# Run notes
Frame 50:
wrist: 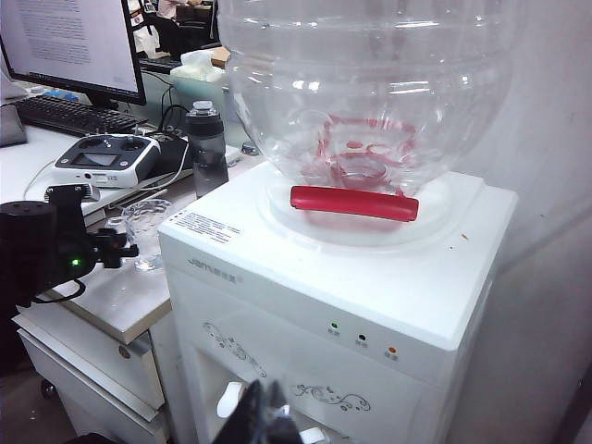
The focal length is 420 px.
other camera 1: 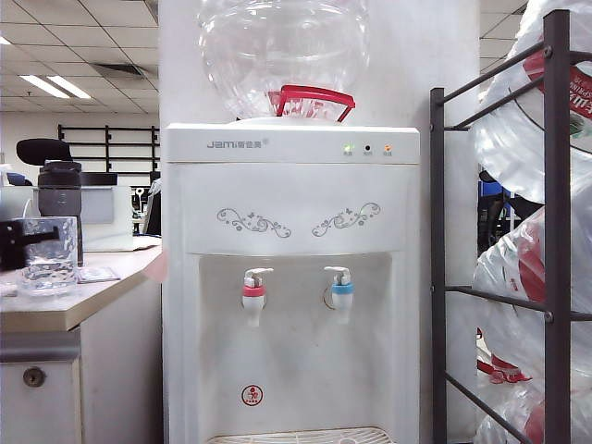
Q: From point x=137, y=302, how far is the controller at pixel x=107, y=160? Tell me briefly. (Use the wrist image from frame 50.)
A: approx 326 mm
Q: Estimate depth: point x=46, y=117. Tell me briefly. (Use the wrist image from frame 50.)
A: Somewhere near 1097 mm.
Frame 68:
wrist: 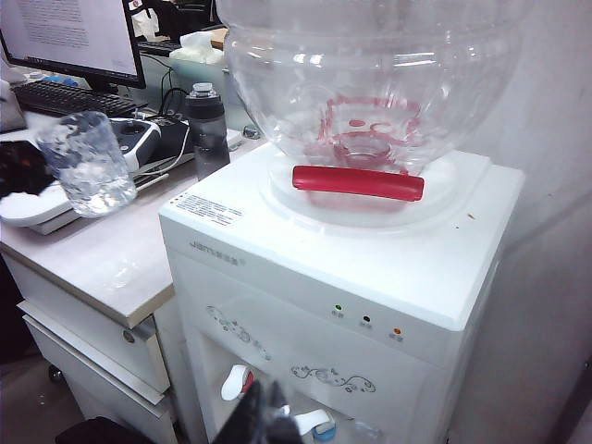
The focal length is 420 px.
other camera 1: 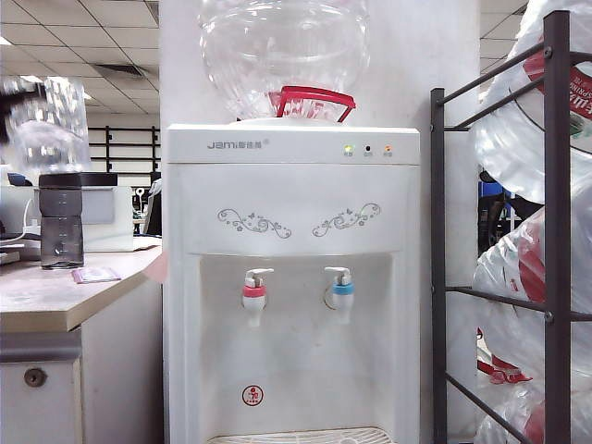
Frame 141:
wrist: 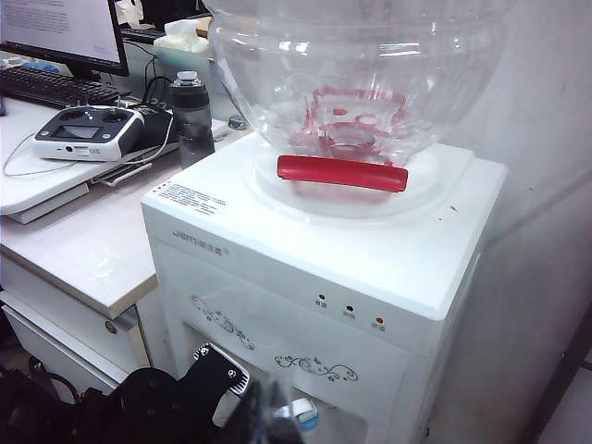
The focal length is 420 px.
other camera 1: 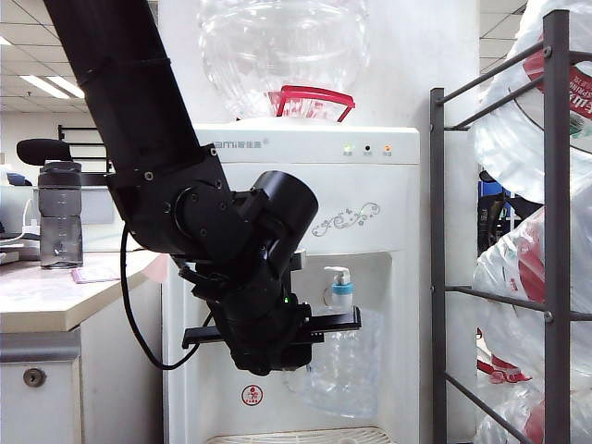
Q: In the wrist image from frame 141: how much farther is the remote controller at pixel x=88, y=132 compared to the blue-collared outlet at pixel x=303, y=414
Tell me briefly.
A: That's about 372 mm.
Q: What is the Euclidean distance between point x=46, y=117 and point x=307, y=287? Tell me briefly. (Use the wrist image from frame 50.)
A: Around 1058 mm.
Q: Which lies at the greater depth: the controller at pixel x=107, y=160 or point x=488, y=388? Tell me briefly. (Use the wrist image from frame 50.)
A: The controller at pixel x=107, y=160 lies farther out.
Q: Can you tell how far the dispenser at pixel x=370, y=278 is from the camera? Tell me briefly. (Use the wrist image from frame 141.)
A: 318 mm.
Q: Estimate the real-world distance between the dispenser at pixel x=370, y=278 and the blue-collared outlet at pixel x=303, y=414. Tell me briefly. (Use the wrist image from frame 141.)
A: It comes to 179 mm.
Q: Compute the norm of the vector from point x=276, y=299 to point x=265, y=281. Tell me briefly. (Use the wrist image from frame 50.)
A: Just about 19 mm.
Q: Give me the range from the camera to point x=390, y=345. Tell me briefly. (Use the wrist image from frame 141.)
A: Around 320 mm.
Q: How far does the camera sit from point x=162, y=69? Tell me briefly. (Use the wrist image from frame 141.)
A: Roughly 1110 mm.
